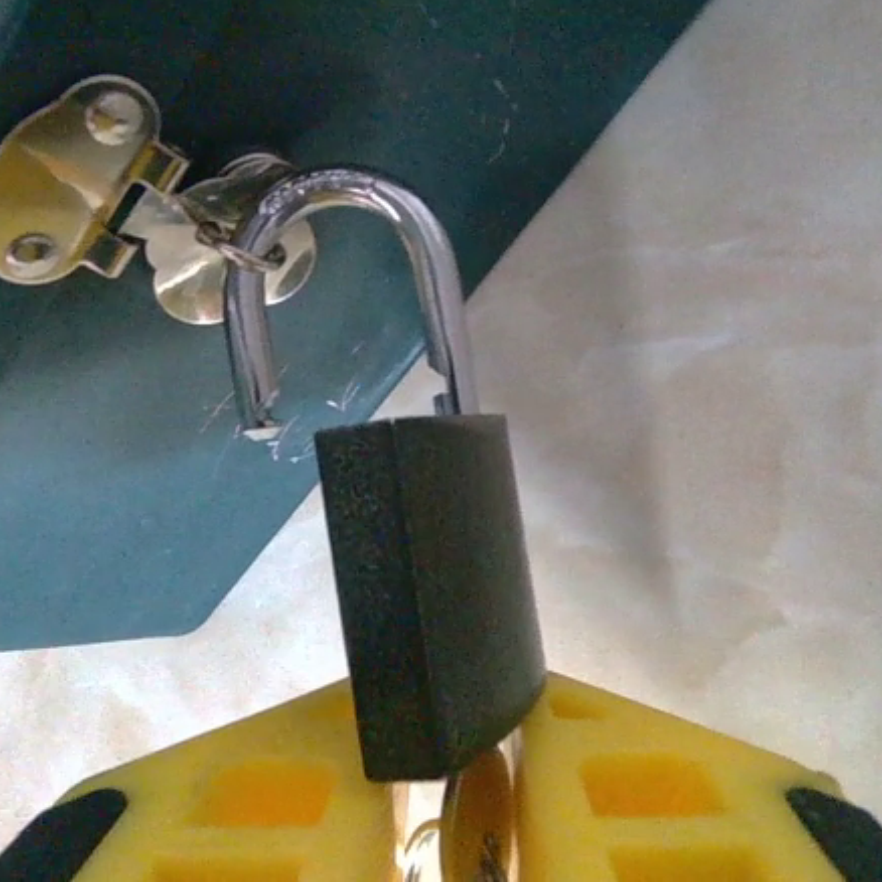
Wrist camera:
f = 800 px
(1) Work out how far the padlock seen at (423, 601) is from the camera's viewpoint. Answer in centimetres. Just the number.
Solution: 6.4
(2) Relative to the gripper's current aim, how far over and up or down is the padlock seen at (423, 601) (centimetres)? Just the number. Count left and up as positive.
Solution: [+0.3, +3.0]
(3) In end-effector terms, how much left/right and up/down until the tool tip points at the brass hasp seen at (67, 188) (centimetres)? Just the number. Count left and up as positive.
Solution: [+3.6, +5.9]
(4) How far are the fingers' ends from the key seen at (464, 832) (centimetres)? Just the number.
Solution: 1.8
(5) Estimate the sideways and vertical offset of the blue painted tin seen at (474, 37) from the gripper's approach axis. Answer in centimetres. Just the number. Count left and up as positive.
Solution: [-0.2, +7.1]
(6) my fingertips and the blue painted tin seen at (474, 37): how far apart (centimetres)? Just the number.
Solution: 7.9
